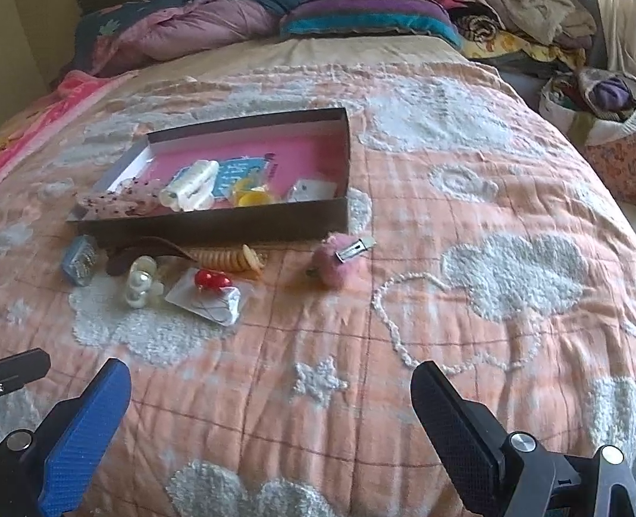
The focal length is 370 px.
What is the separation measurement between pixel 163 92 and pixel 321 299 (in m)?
0.76

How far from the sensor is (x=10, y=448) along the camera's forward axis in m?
0.05

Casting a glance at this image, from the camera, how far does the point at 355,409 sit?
212 mm

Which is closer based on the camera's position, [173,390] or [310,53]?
[173,390]

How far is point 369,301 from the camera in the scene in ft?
0.89

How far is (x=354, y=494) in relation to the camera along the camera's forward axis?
182mm

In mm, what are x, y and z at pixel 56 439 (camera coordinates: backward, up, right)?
(-61, -43, -60)

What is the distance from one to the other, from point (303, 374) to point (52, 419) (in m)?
0.18

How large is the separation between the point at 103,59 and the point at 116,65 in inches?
2.45

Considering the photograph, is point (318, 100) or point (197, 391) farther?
point (318, 100)

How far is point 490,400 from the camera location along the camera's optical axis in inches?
8.12

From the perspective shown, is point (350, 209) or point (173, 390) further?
point (350, 209)

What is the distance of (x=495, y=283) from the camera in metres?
0.27

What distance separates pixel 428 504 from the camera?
174 mm

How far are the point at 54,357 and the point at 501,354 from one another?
0.36m

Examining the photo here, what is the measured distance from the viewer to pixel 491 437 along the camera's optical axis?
0.246 feet

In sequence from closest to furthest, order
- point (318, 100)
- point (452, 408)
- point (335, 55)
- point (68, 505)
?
point (68, 505) → point (452, 408) → point (318, 100) → point (335, 55)

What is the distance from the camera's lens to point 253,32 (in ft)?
4.04

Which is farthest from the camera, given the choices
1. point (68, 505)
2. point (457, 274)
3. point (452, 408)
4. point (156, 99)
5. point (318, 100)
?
point (156, 99)

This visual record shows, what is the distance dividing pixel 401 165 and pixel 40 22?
10.165 feet

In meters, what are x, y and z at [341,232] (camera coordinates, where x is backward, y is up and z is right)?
(-0.314, 0.022, 0.020)

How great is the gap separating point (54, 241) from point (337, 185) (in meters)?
0.35

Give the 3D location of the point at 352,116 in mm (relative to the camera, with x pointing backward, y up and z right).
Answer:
(-531, 217, 57)
